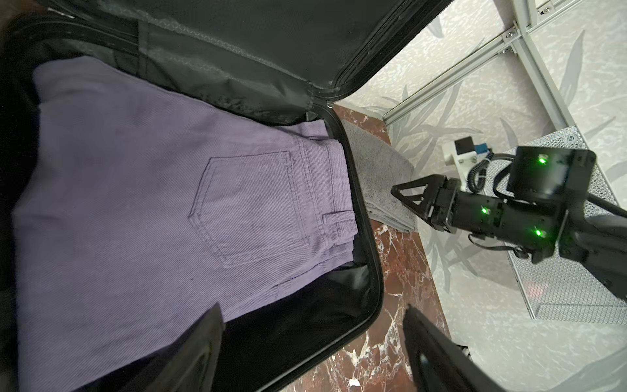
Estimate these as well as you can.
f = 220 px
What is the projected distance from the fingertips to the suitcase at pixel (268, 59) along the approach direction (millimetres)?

281 millimetres.

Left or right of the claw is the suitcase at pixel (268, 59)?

Left, that's it.

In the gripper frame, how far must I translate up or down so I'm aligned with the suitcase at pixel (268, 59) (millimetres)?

In the end effector's frame, the vertical correction needed to align with the suitcase at pixel (268, 59) is 108 millimetres up.

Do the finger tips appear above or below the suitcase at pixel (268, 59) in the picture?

The finger tips appear below the suitcase at pixel (268, 59) in the picture.

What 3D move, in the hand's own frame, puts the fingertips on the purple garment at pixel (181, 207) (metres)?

Go 0.133 metres to the left, 0.025 metres down and 0.138 metres forward.

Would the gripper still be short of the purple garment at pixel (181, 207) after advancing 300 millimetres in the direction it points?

nope

